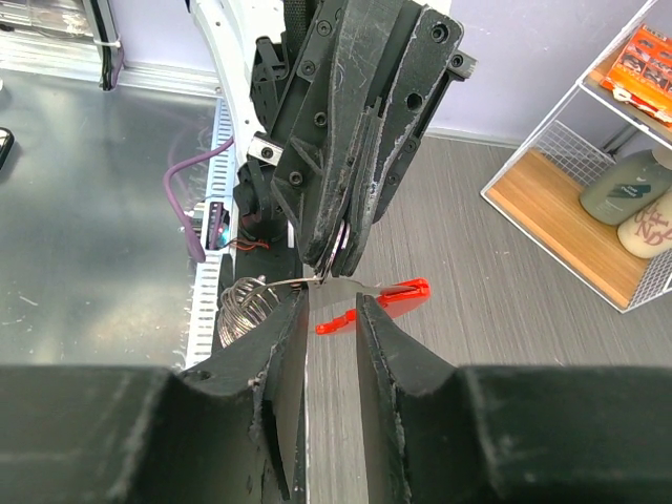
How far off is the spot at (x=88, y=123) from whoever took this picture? 23.8 in.
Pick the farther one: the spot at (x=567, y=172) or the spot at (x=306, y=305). The spot at (x=567, y=172).
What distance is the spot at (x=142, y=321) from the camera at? 19.0 in.
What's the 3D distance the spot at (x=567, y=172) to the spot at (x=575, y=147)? 2.4 in.
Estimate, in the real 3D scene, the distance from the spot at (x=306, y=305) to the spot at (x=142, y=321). 16.3 in.
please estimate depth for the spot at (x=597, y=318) 25.2 in.
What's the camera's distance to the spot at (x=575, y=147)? 31.5 in.
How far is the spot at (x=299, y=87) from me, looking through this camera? 7.8 in.
